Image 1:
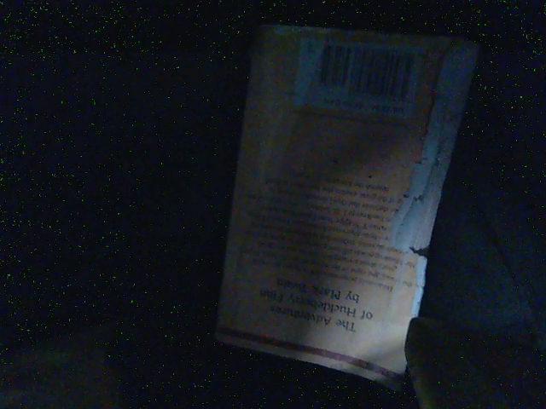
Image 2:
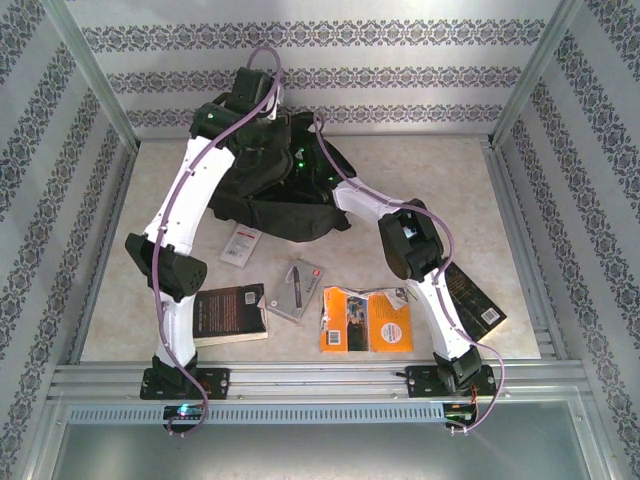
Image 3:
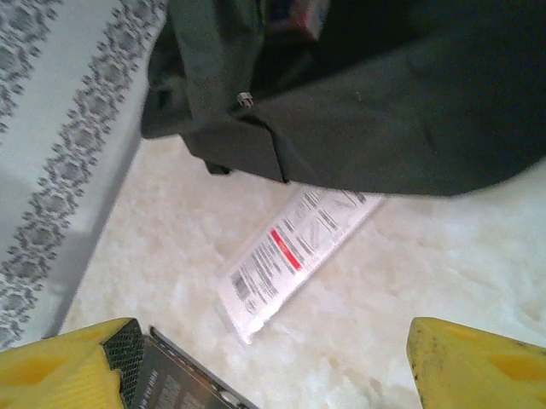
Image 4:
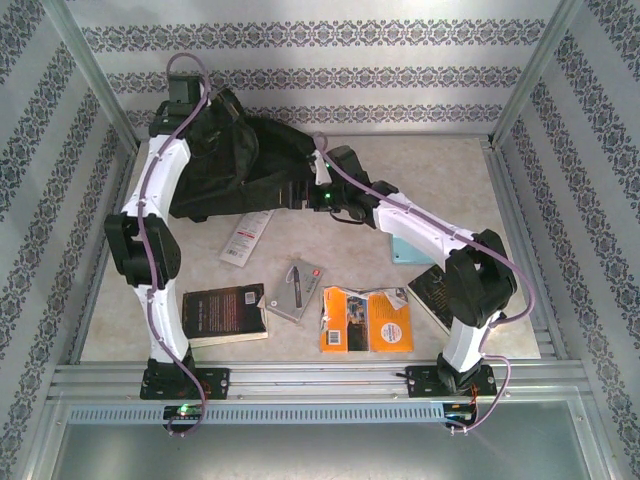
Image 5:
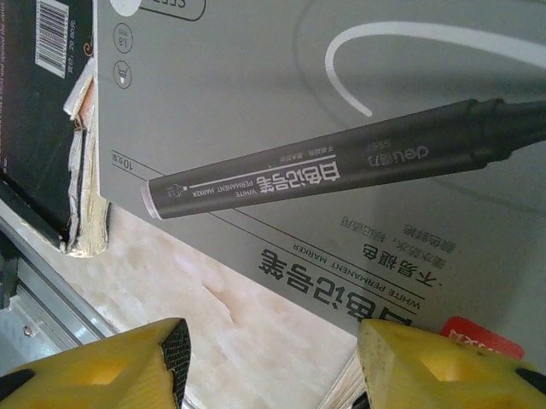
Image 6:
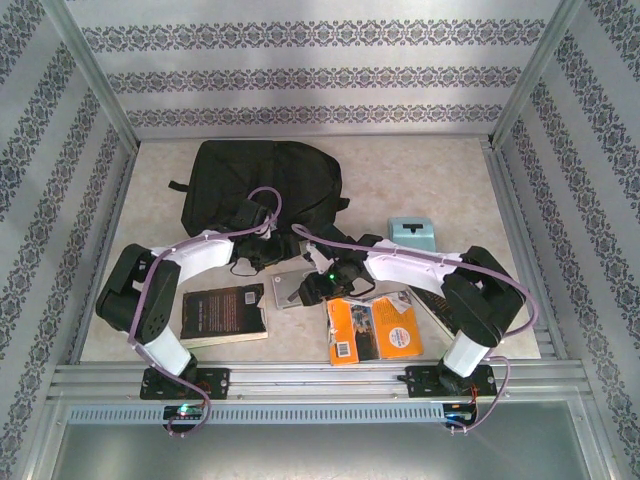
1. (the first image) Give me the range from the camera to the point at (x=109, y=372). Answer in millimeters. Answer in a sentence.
I'd say 77mm.
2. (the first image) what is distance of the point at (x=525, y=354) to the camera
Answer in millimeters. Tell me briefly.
71mm.
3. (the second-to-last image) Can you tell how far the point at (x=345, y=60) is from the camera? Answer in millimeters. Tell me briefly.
Somewhere near 72mm.
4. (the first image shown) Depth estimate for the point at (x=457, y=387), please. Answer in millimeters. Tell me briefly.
Close to 69mm.
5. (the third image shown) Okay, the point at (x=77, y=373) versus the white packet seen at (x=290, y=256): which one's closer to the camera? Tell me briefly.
Should be the point at (x=77, y=373).
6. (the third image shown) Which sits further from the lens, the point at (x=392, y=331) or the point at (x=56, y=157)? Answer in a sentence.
I think the point at (x=56, y=157).
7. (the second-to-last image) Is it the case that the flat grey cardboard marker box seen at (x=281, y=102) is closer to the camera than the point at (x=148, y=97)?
yes
